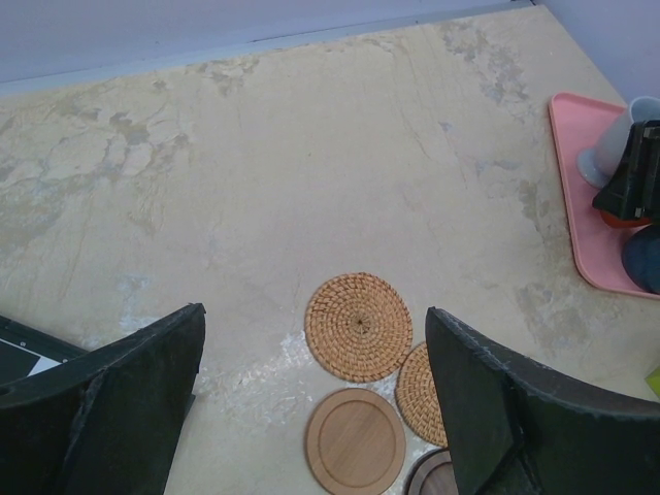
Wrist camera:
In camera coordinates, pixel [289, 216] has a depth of 42.8 cm.
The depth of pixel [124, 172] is 40.8 cm.
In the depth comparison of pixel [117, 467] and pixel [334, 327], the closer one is pixel [117, 467].
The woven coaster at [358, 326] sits 39.3 cm from the camera.
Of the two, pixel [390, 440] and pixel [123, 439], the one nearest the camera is pixel [123, 439].
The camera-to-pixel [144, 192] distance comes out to 40.5 cm.
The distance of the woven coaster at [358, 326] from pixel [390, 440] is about 10.6 cm.
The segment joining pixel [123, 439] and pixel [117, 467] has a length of 0.6 cm.
